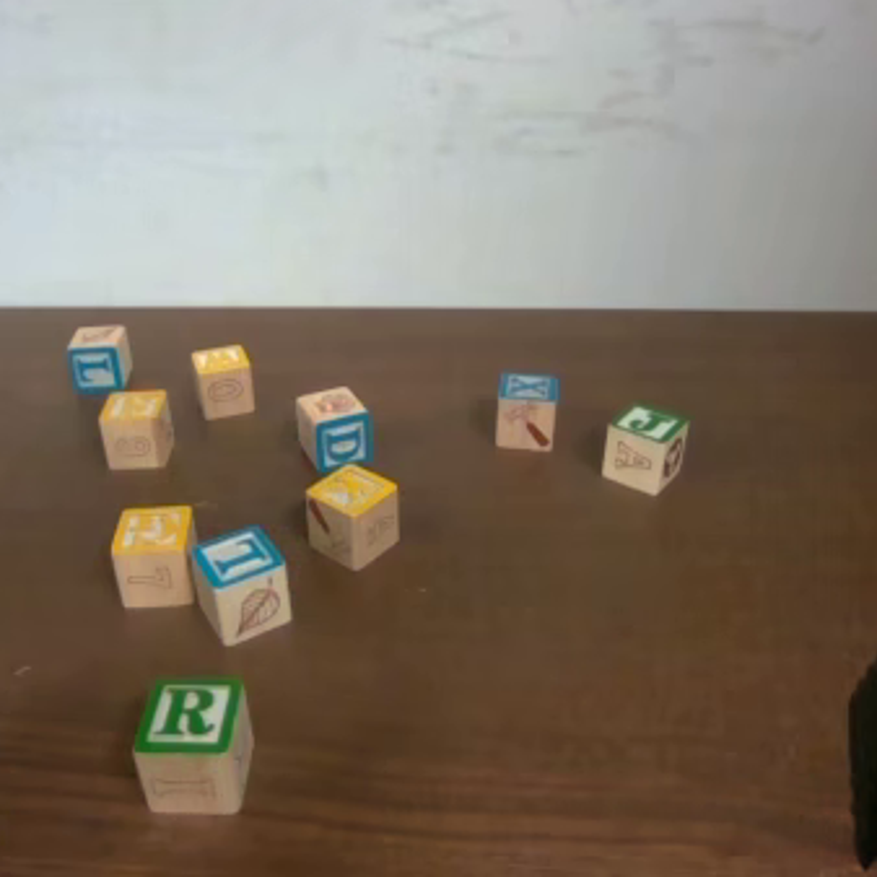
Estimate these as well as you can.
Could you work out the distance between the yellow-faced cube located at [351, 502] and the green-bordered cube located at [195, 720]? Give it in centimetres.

12.6 centimetres

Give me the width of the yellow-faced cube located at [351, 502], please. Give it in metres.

0.041 metres

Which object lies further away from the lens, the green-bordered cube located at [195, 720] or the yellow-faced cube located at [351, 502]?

the yellow-faced cube

